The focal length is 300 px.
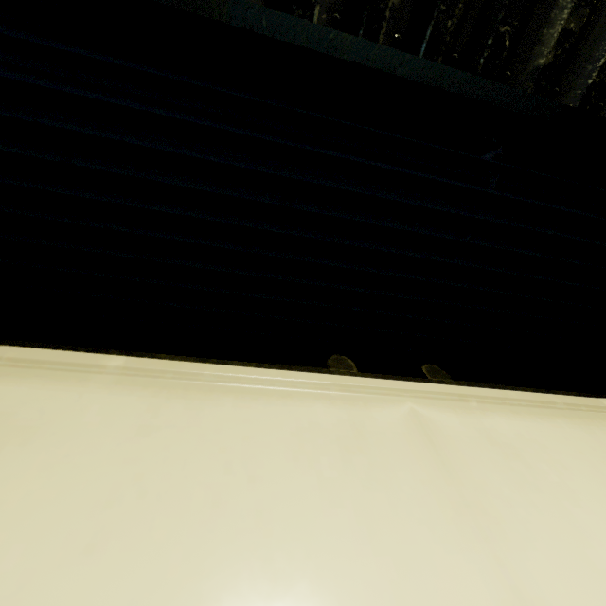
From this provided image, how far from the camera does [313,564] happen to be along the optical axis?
479mm

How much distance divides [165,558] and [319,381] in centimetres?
50

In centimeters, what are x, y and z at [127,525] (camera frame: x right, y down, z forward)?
(-27, 35, 47)

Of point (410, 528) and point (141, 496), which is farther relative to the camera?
point (410, 528)

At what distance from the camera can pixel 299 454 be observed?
650 mm

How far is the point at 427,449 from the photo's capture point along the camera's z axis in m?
0.74

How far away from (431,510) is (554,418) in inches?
25.3

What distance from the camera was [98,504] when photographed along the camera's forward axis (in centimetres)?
49

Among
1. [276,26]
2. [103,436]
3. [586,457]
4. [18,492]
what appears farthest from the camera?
[586,457]

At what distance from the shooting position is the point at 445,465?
2.31 feet

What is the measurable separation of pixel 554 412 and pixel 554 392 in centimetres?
12

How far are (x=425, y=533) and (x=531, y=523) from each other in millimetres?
251

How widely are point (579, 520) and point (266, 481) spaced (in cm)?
67

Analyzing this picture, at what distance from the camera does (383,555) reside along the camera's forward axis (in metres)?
0.51

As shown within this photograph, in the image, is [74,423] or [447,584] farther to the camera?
[74,423]

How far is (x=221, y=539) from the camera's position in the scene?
48 cm

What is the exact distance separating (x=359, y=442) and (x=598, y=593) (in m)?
0.46

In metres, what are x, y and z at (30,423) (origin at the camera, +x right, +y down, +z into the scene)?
(-0.53, 0.23, 0.59)

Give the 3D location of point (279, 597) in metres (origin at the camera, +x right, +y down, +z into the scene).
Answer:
(-0.03, 0.42, 0.43)

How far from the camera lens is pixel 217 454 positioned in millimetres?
609

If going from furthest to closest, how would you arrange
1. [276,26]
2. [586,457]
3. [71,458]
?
[586,457], [276,26], [71,458]

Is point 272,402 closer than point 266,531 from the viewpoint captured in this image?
No

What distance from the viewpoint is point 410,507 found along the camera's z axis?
0.59 m
